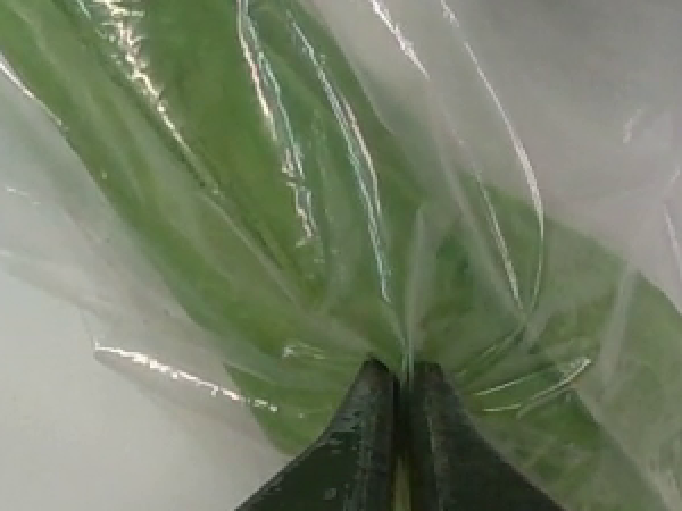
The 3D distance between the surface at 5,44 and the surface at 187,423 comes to 8 cm.
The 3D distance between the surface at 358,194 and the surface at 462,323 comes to 3 cm.
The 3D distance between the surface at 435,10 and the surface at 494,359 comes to 8 cm.
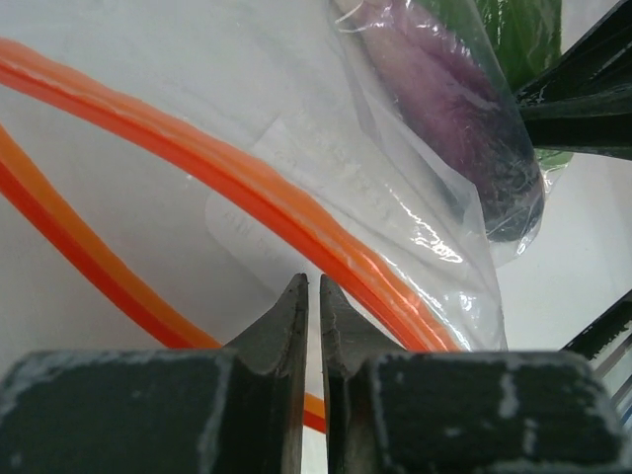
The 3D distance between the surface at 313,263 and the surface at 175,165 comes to 6 cm.
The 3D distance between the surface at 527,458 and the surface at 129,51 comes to 15 cm.
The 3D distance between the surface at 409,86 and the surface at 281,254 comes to 11 cm.
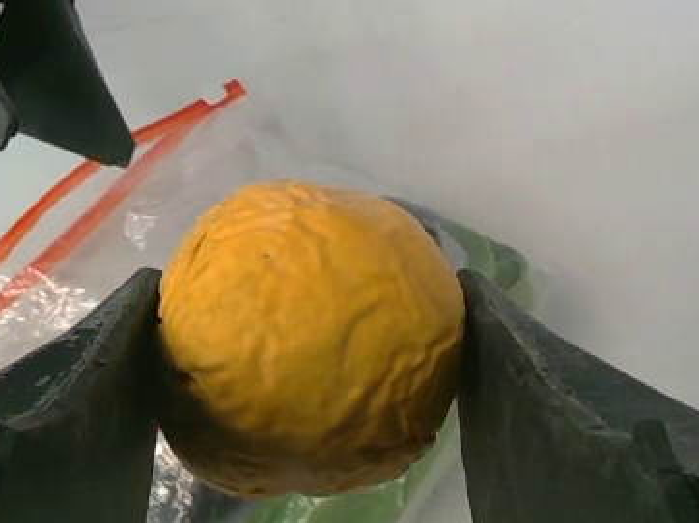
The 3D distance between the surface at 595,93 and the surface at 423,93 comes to 12 cm.
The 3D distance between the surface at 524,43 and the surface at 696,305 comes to 22 cm.
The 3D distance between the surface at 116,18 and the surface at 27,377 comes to 51 cm.
